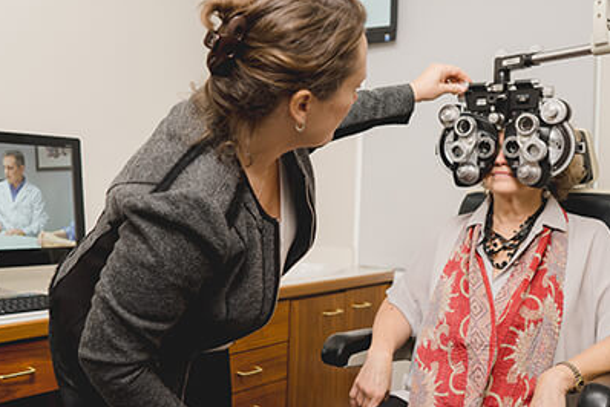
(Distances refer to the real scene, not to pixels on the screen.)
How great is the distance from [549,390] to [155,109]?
174 cm

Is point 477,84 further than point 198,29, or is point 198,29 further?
point 198,29

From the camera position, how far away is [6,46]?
1.99m

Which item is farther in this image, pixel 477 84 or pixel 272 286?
pixel 477 84

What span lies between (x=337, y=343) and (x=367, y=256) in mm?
1229

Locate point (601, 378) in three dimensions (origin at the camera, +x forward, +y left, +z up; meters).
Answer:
(1.27, -0.57, -0.34)

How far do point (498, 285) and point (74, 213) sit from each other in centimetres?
118

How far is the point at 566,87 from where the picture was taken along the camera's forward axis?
2.29m

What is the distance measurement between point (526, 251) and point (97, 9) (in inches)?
63.2

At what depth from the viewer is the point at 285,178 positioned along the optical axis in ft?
3.41

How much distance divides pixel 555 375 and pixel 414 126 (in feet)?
4.91

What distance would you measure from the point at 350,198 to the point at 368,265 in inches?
11.6

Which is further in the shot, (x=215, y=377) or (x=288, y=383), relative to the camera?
(x=288, y=383)

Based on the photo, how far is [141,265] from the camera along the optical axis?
0.77 metres

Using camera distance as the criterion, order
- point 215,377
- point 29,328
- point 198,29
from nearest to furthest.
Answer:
point 215,377, point 29,328, point 198,29

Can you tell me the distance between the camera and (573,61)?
2.27 m

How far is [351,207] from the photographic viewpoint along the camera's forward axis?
281cm

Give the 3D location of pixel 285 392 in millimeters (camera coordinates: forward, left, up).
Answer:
(2101, 61, -603)

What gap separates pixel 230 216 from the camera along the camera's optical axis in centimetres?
86

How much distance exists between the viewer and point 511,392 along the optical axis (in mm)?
1420

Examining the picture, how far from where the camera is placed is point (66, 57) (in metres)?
2.16

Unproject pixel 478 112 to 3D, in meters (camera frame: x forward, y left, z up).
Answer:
(1.57, -0.41, 0.21)

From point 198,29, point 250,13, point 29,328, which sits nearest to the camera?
point 250,13
